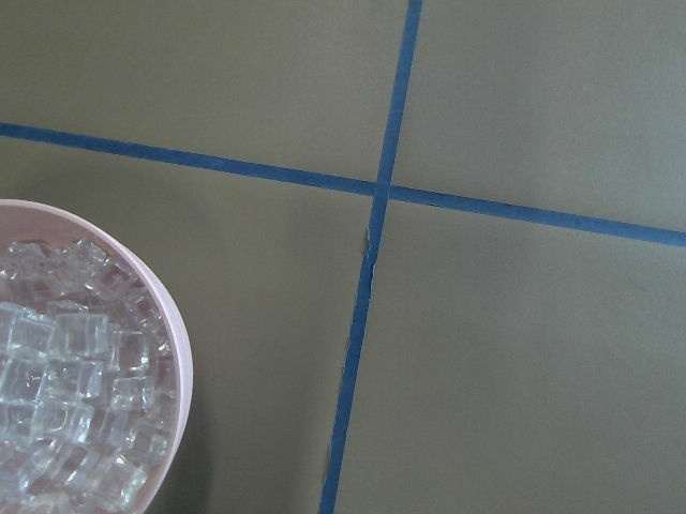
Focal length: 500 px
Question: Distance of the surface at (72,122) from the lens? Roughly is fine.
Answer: About 14 inches.

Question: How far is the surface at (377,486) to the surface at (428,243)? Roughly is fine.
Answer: About 7 inches.

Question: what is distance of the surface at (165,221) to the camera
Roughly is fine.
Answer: About 14 inches.

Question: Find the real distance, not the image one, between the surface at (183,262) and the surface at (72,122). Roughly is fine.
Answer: About 5 inches.

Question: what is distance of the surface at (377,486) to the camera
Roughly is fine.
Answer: About 13 inches.

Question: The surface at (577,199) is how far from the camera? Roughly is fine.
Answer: About 14 inches.

